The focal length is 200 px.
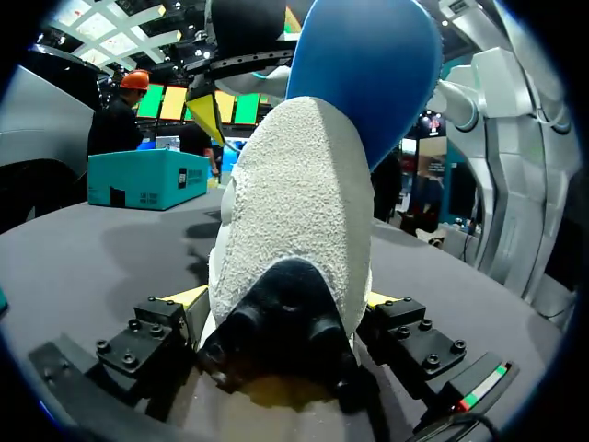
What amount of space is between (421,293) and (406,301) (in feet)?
0.474

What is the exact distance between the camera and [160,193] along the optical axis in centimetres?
36.8

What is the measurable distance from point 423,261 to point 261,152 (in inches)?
12.64

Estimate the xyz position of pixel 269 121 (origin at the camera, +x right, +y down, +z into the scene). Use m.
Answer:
(-0.007, -0.037, 0.066)

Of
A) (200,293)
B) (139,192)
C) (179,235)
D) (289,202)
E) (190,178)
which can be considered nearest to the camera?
(289,202)

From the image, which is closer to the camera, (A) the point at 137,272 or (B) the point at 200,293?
(B) the point at 200,293

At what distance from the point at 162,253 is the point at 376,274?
0.258 meters

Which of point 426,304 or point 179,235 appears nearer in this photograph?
point 426,304

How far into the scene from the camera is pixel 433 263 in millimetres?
254

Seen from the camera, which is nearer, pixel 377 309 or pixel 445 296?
pixel 377 309

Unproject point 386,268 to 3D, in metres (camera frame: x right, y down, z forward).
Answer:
(0.131, 0.064, 0.232)

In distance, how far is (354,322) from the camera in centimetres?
6.0

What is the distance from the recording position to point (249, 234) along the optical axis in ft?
0.196

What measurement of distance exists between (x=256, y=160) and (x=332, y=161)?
0.085 ft

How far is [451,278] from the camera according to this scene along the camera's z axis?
0.200 metres

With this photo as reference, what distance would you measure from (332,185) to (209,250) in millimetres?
205

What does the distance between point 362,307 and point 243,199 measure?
56 millimetres

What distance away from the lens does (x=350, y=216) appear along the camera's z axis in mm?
60

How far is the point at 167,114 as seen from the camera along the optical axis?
440.2cm

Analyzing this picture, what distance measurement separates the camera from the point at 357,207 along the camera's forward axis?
0.203ft

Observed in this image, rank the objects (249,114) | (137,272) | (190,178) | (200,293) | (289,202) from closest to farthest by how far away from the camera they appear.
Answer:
(289,202) → (200,293) → (137,272) → (190,178) → (249,114)

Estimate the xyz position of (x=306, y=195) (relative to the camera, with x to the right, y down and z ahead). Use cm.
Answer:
(0.5, -0.8, 6.0)

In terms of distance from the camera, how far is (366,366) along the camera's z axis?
0.270 ft
